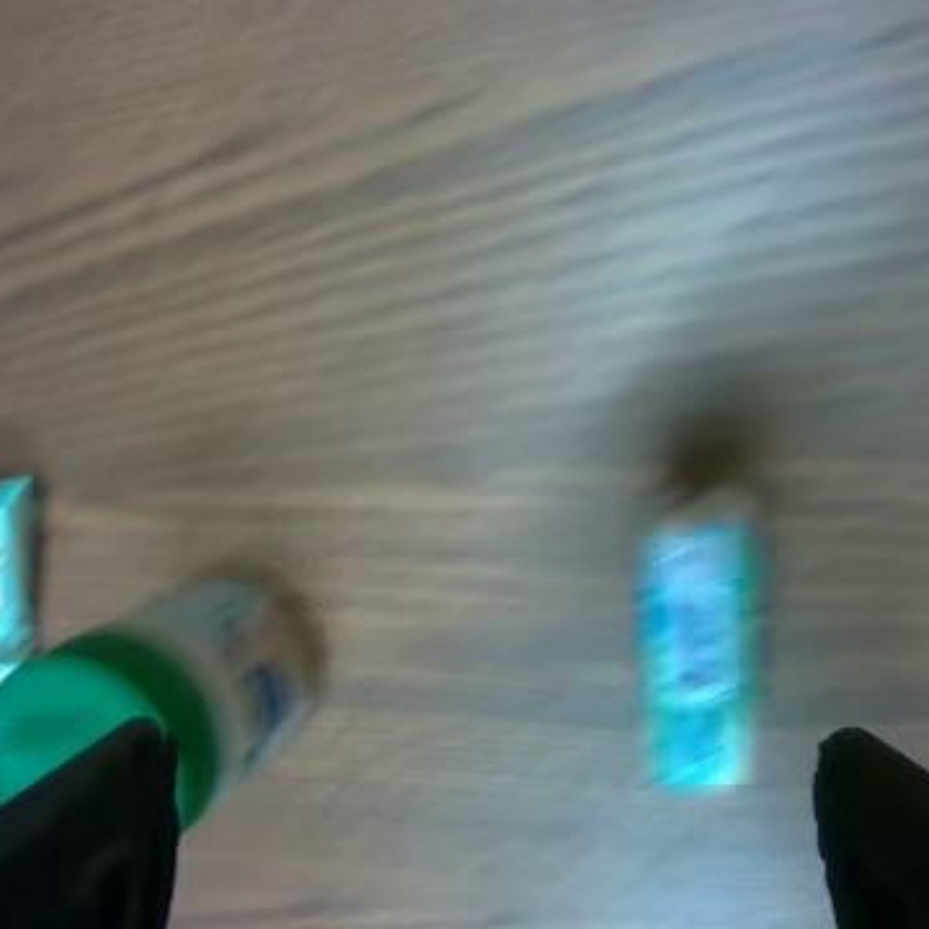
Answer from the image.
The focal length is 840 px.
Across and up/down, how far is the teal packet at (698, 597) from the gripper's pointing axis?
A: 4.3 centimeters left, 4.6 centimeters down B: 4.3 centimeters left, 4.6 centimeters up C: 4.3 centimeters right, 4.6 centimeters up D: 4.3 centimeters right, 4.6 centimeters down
D
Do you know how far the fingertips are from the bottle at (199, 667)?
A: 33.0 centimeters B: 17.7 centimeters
B
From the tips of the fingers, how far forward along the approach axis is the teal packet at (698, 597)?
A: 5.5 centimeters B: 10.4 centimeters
B
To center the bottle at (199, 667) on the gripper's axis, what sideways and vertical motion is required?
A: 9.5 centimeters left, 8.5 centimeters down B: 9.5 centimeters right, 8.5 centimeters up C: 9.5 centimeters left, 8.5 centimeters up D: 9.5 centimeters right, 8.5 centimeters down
A
